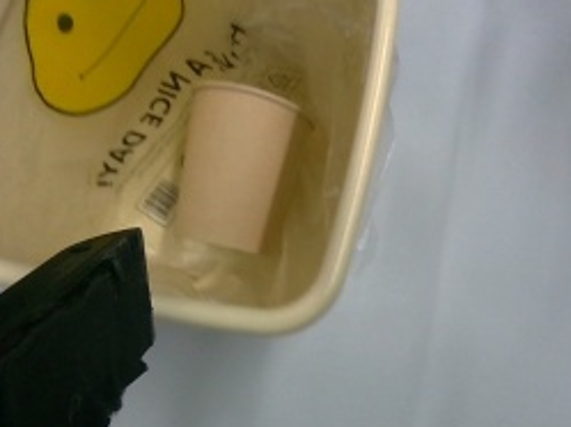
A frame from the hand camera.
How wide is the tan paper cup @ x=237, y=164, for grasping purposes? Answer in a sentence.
I'd estimate 2.0 inches.
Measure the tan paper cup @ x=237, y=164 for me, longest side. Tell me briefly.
3.2 inches, roughly.
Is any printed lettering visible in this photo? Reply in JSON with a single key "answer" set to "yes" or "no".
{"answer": "yes"}
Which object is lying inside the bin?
A paper cup
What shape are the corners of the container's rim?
The visible corner of the rim is rounded.
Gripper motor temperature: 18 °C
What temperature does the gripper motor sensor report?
18 °C
